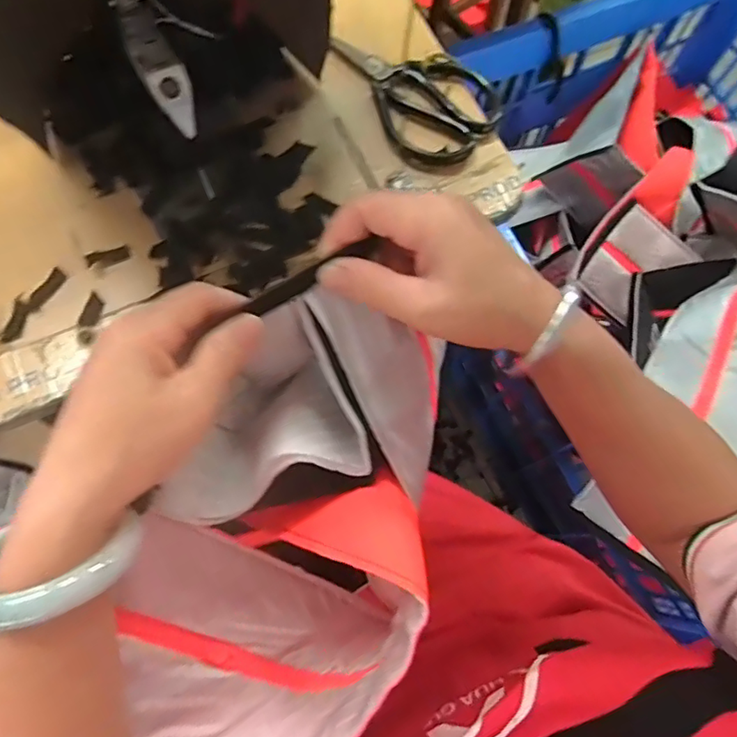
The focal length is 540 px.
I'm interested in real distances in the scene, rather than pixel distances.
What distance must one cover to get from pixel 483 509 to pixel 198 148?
442 mm

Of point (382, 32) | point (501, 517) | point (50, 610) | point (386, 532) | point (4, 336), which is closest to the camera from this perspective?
point (50, 610)

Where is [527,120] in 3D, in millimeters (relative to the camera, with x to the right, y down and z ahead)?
(254, -393, 867)

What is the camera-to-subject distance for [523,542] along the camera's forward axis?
1.765 ft

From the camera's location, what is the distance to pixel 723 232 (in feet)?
2.404

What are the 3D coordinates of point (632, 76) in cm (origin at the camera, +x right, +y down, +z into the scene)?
(37.7, -41.5, 77.5)

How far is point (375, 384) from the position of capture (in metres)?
0.305

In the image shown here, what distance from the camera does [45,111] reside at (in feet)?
1.564

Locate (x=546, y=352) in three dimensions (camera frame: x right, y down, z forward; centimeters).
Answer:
(9.2, -0.8, 28.0)

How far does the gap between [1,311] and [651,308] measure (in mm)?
707

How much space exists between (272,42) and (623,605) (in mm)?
608

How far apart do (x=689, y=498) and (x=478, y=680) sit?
0.242 metres

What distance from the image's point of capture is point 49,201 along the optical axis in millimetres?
444

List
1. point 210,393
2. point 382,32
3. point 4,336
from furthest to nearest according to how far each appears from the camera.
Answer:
point 382,32 > point 4,336 > point 210,393

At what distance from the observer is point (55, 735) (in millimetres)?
232

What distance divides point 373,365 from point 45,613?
18.5 centimetres

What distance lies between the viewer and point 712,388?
0.592m

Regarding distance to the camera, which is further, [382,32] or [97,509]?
[382,32]

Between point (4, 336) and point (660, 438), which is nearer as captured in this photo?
point (660, 438)

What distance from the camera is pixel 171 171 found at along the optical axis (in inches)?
17.86

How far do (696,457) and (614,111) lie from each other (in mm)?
624

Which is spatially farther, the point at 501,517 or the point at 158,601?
the point at 501,517

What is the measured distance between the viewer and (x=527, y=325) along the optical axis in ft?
0.884
